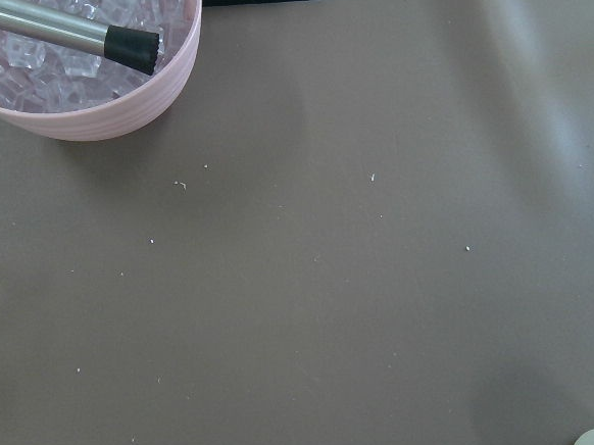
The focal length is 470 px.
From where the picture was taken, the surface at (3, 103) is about 36 centimeters away.
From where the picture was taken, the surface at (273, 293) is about 38 centimeters away.
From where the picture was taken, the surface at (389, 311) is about 38 centimeters away.
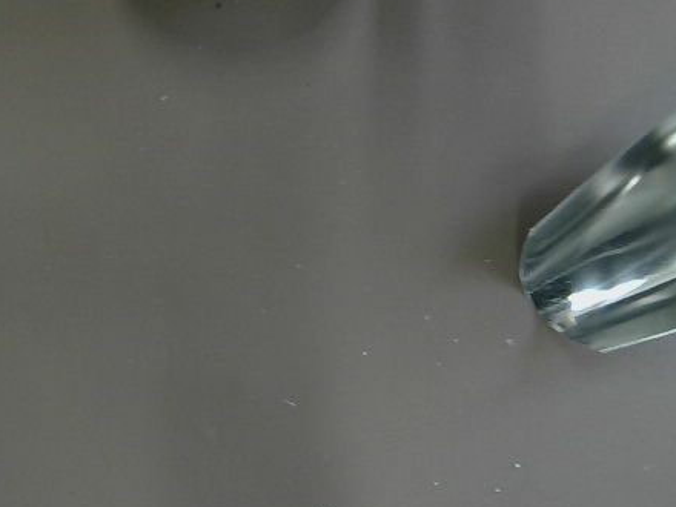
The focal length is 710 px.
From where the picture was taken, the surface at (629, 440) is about 36 centimeters away.
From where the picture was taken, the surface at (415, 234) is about 37 centimeters away.
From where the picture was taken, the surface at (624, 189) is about 34 centimeters away.
